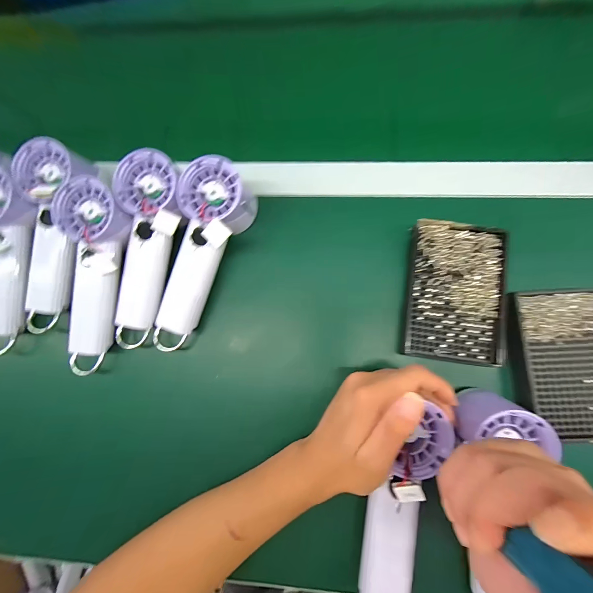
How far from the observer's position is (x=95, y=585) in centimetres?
24.9

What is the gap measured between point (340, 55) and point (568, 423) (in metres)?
0.536

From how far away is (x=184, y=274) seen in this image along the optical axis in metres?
0.306

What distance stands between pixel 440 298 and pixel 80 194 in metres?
0.374

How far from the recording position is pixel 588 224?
37.7 cm

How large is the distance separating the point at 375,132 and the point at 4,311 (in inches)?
22.26

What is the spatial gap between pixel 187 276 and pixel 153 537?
0.780ft

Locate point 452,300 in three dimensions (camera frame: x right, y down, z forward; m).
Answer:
(0.157, 0.004, 0.301)

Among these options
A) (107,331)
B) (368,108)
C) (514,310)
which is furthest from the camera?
(368,108)

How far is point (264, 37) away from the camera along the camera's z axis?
15.92 inches

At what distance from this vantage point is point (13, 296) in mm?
323

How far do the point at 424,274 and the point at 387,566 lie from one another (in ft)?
0.848

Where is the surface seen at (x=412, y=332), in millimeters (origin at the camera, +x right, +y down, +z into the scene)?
(116, 36, 300)

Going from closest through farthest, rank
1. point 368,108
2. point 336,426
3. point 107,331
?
point 336,426, point 107,331, point 368,108

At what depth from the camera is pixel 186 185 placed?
291 mm

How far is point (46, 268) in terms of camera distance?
322 mm

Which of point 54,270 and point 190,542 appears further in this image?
point 54,270

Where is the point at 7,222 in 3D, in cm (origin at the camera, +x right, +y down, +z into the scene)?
(-29.7, -7.6, 30.8)

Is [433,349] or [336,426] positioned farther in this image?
[433,349]

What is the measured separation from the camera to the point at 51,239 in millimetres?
310

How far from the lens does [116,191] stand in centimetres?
29.2

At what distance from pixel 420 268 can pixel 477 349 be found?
0.315 ft

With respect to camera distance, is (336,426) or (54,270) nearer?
(336,426)
